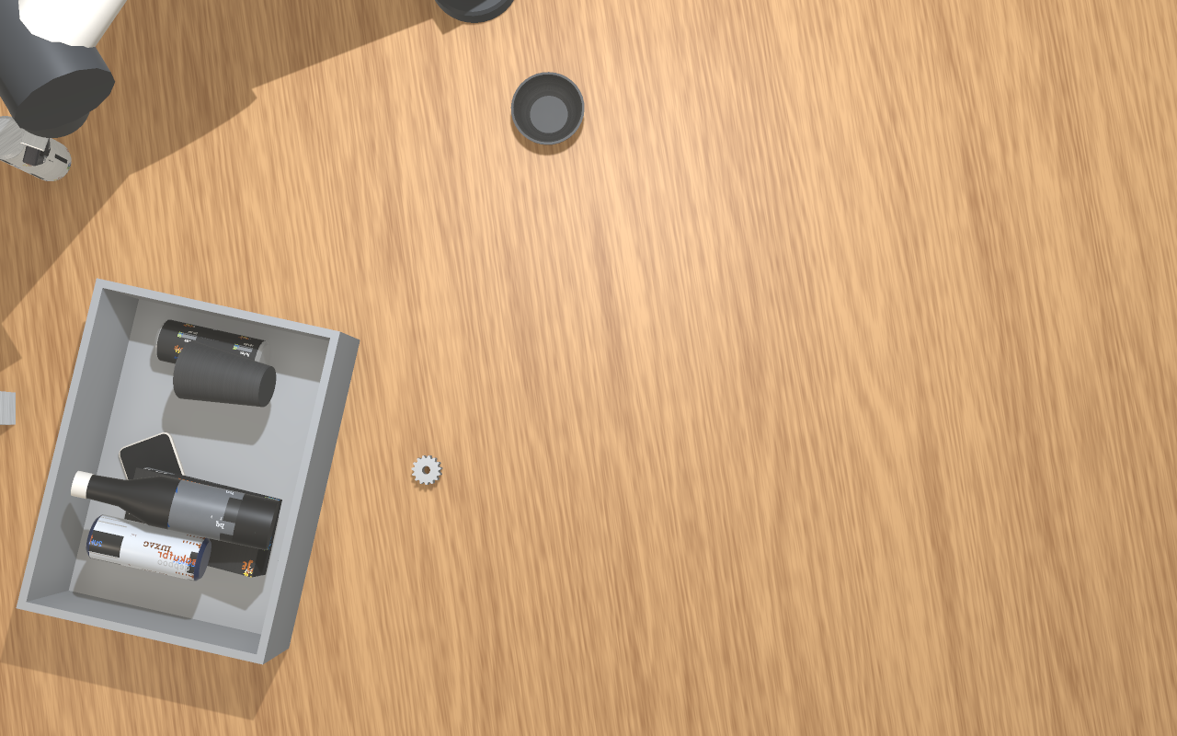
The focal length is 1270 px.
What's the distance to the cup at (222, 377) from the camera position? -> 1.51 m
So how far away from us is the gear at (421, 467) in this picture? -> 1.59 m
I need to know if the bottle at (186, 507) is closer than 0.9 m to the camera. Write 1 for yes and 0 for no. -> 0
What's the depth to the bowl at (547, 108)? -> 1.64 m
